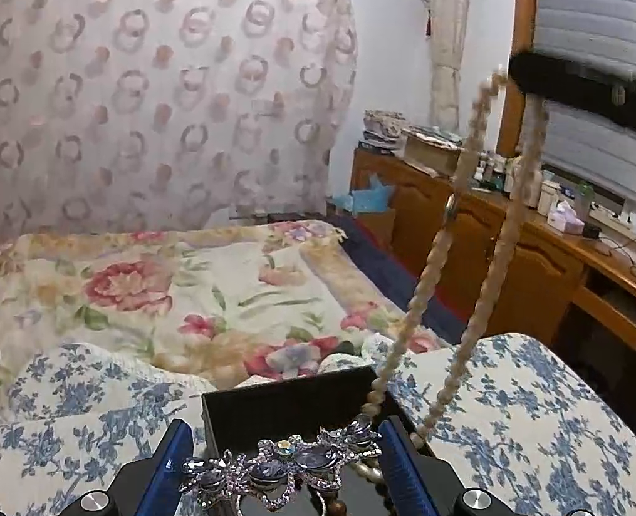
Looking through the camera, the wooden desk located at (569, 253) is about 118.4 centimetres away.
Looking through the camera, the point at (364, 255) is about 134.8 centimetres away.
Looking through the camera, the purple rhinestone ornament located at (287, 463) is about 10.0 centimetres away.
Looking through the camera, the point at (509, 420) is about 32.0 centimetres away.
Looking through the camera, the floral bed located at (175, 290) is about 98.8 centimetres away.
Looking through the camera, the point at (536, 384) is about 37.7 centimetres away.
